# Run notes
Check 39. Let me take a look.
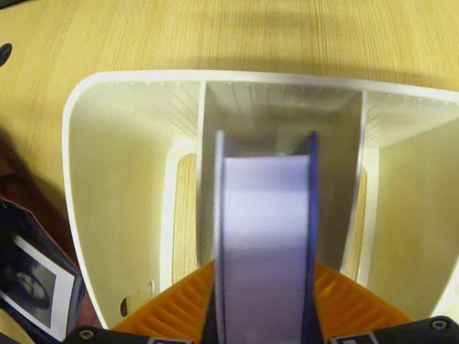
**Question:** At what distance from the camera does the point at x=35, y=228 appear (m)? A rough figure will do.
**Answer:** approximately 0.28m

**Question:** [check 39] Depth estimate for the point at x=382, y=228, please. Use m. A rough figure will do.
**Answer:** approximately 0.28m

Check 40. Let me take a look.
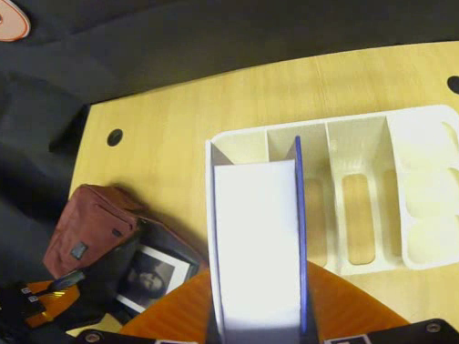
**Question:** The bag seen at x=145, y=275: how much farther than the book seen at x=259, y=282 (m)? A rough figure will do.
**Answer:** approximately 0.41m

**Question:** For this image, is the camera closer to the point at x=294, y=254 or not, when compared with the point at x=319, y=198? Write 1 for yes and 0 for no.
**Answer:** 1

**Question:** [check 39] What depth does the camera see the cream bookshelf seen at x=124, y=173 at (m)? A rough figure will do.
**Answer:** approximately 0.23m

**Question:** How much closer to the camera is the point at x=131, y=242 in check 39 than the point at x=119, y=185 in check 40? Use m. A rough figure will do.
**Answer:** 0.41m

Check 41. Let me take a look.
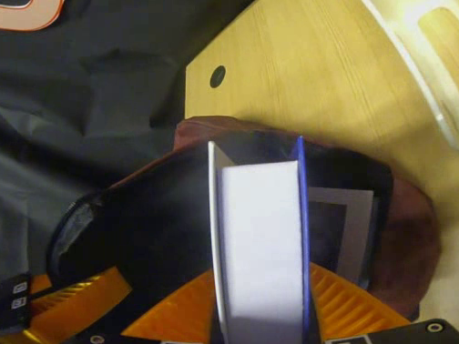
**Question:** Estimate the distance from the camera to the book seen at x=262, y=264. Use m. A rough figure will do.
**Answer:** approximately 0.11m

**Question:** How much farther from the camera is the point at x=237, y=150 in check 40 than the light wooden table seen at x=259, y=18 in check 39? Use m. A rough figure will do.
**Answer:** 0.12m

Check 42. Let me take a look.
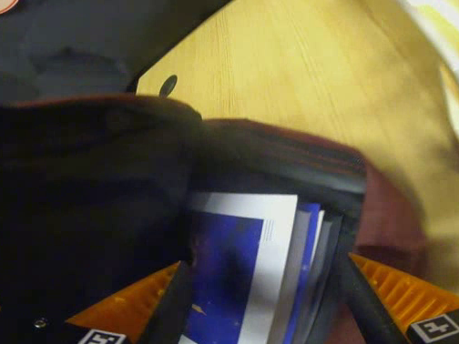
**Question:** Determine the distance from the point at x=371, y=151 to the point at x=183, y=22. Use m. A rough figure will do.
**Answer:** approximately 0.47m

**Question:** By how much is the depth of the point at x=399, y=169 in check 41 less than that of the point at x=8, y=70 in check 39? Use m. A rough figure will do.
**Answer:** 0.09m

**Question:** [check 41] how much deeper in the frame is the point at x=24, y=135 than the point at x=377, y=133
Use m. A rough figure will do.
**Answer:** approximately 0.36m

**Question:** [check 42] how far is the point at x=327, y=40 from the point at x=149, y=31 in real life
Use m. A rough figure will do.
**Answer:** approximately 0.38m

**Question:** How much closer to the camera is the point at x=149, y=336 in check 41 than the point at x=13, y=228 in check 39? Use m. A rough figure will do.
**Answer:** 0.21m

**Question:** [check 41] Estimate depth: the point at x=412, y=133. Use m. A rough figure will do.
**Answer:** approximately 0.26m

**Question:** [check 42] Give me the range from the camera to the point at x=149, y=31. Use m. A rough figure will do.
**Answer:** approximately 0.51m

